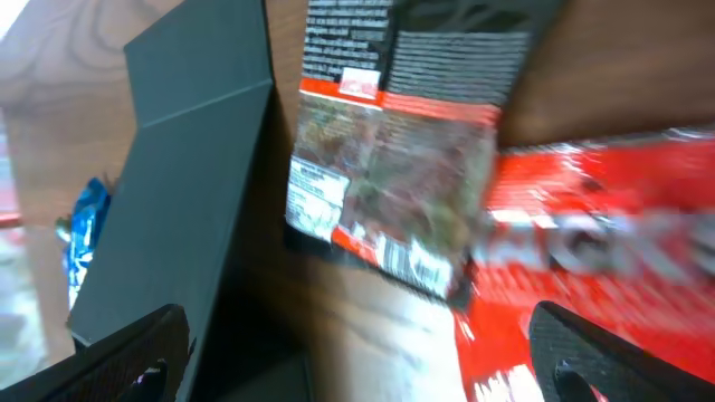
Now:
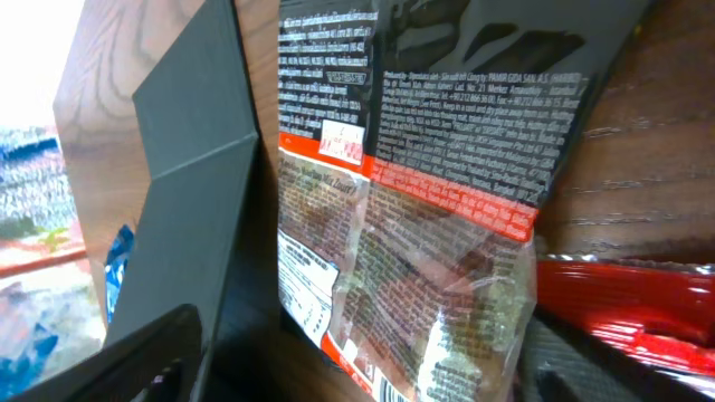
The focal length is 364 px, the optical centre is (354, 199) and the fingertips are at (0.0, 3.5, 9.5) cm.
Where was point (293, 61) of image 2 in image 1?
[321, 22]
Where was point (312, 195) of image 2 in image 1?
[329, 126]
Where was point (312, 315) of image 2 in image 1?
[322, 219]
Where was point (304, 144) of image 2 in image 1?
[325, 86]
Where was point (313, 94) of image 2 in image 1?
[336, 47]
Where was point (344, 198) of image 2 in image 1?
[359, 124]
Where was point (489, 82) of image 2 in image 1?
[473, 38]
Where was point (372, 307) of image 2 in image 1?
[378, 196]
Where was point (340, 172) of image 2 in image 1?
[355, 106]
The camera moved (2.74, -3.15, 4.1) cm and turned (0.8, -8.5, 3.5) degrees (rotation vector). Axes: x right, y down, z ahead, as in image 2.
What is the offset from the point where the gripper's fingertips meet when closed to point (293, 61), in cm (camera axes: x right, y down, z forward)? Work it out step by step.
Same point in image 1: (321, 22)
Lens distortion: small
Corrected for the turn = (321, 22) rotated by (-0.8, 8.5, -3.5) degrees = (365, 30)
Disparity in x = 365 - 293 = 72 px
Pixels from centre = 365 - 354 = 11 px
Depth = (focal length * move right - pixels from centre * move ahead) / disparity = (364 * 2.74 - 11 * 4.1) / 72 = (997.36 - 45.1) / 72 = 952.26 / 72 = 13.2 cm
Right of the camera = (x - centre x) * depth / focal length = (293 - 354) * 13.2 / 364 = -2.2 cm
Down from the camera = (y - centre y) * depth / focal length = (61 - 199) * 13.2 / 364 = -5.0 cm
From the fingertips = (right, down, depth) - fingertips = (-2.2, -5.0, 13.2) - (0.0, 3.5, 9.5) = (-2.2, -8.5, 3.7) cm
Would closing now pinch that exact spot? no
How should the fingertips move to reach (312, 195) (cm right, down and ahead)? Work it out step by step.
Same point in image 1: (329, 126)
Lens distortion: small
Corrected for the turn = (329, 126) rotated by (-0.8, 8.5, -3.5) degrees = (379, 131)
Disparity in x = 379 - 312 = 67 px
Pixels from centre = 379 - 354 = 25 px
Depth = (focal length * move right - pixels from centre * move ahead) / disparity = (364 * 2.74 - 25 * 4.1) / 67 = (997.36 - 102.5) / 67 = 894.86 / 67 = 13.4 cm
Right of the camera = (x - centre x) * depth / focal length = (312 - 354) * 13.4 / 364 = -1.5 cm
Down from the camera = (y - centre y) * depth / focal length = (195 - 199) * 13.4 / 364 = -0.1 cm
From the fingertips = (right, down, depth) - fingertips = (-1.5, -0.1, 13.4) - (0.0, 3.5, 9.5) = (-1.5, -3.6, 3.9) cm
Would closing now pinch that exact spot? no
